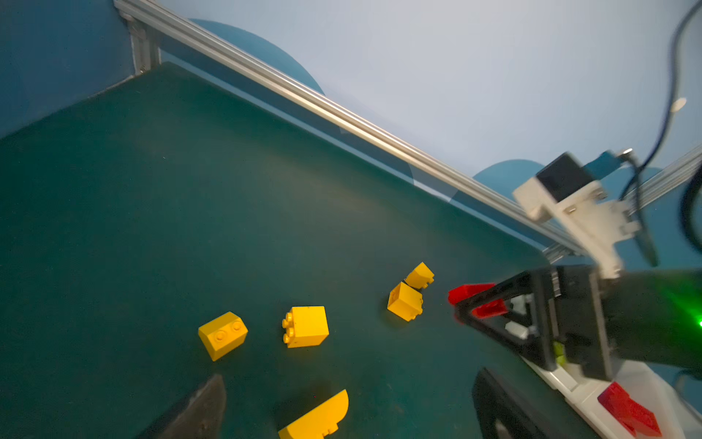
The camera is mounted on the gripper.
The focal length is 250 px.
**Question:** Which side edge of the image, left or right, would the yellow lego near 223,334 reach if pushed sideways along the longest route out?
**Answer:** right

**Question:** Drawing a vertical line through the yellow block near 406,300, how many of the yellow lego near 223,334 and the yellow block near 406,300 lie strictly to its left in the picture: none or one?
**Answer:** one

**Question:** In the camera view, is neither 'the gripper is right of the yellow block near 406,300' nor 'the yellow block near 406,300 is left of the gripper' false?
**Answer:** no

